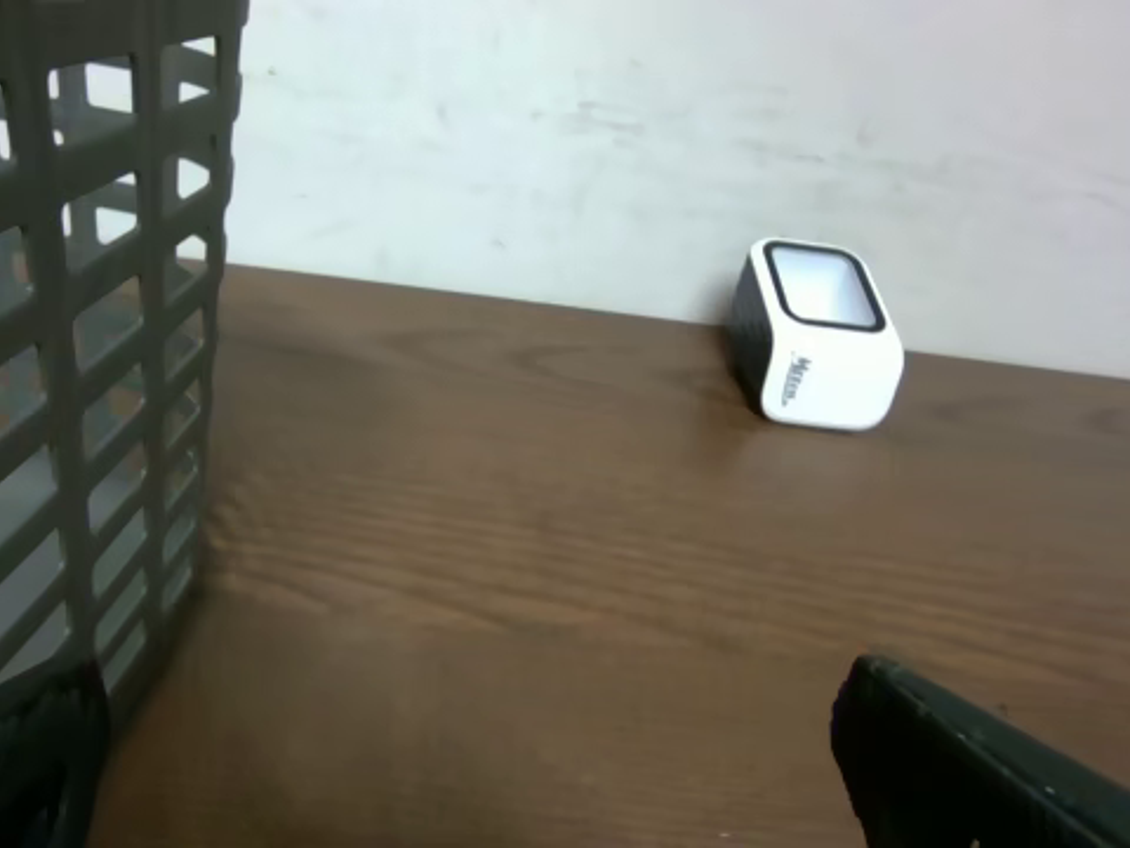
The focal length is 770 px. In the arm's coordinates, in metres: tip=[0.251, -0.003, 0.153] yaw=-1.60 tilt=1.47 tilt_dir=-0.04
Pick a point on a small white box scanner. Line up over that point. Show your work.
Small white box scanner: at (820, 356)
Spot straight below the gripper: below the image
Gap right in the image ≈ 0.232 m
Gap up in the image ≈ 0.361 m
Image right, in the arm's axes = (cos(yaw), sin(yaw)) = (cos(-1.60), sin(-1.60)) = (-0.029, -1.000)
Image up, in the arm's axes = (-sin(yaw), cos(yaw)) = (1.000, -0.029)
Move = gap right × image right + gap up × image up = 0.232 × (-0.029, -1.000) + 0.361 × (1.000, -0.029) = (0.354, -0.242) m
Goal = tip + move = (0.251, -0.003) + (0.354, -0.242) = (0.605, -0.245) m
Length of the move = √(0.354² + (-0.242)²) = 0.429 m
Already lined up (within 0.02 m)? 0.429 ≥ 0.02, so no
